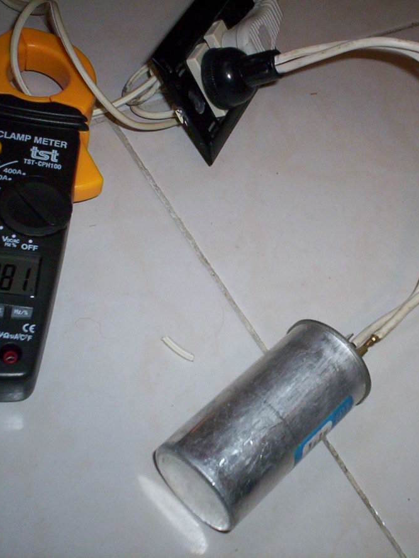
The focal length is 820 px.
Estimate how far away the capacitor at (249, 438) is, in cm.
35.3
